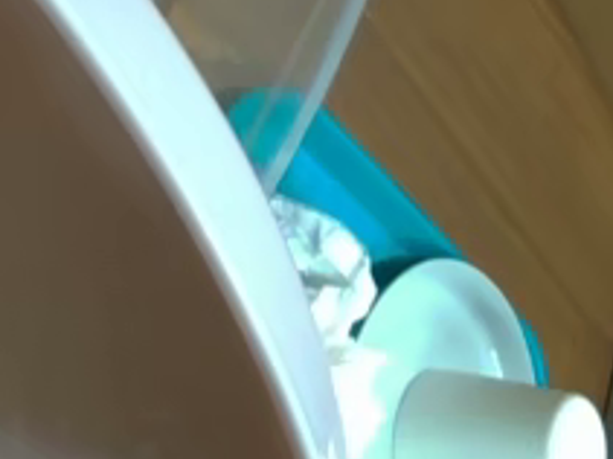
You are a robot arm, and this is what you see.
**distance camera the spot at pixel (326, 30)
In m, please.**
roughly 0.321 m

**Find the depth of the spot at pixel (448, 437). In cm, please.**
roughly 46.0 cm

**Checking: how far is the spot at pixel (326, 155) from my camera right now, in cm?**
roughly 44.9 cm

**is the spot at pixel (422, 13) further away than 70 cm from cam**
nope

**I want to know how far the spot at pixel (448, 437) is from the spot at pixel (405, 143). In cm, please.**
roughly 15.6 cm

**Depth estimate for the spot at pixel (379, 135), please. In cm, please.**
roughly 49.3 cm

